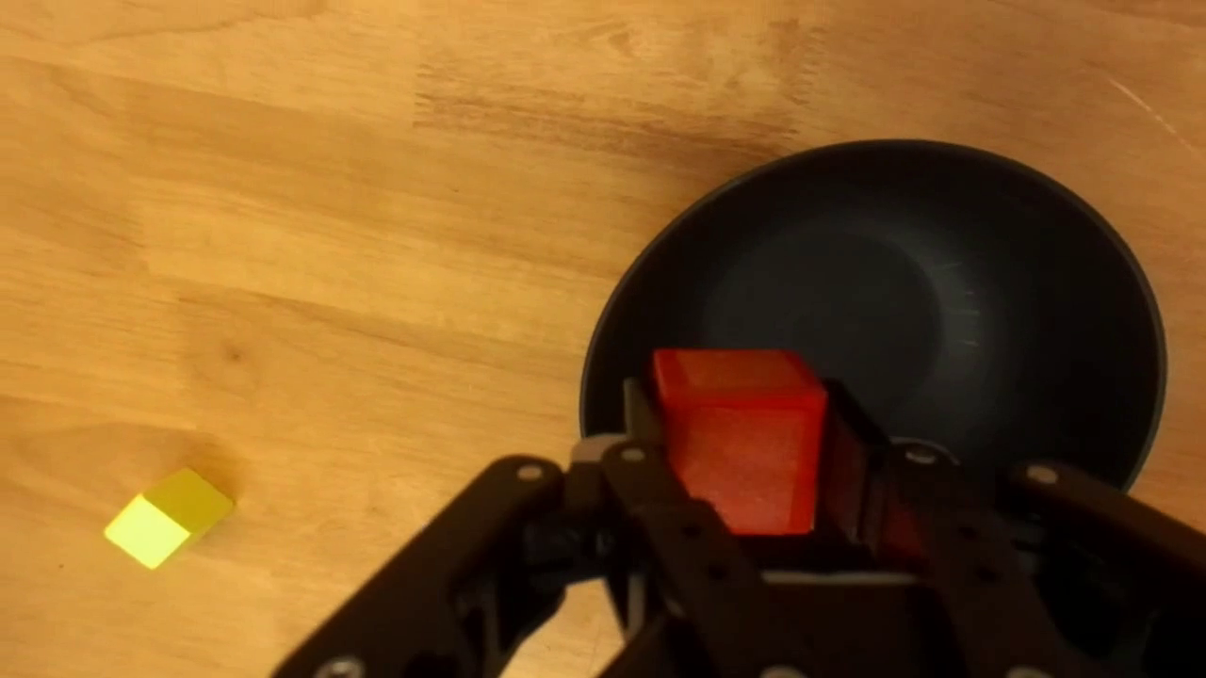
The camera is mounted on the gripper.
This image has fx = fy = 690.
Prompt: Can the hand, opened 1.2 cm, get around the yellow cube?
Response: No

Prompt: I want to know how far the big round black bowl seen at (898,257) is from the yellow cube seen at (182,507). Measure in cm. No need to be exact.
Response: ~33 cm

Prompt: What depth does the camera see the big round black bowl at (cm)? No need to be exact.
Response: ~25 cm

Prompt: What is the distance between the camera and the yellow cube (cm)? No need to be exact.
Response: ~32 cm

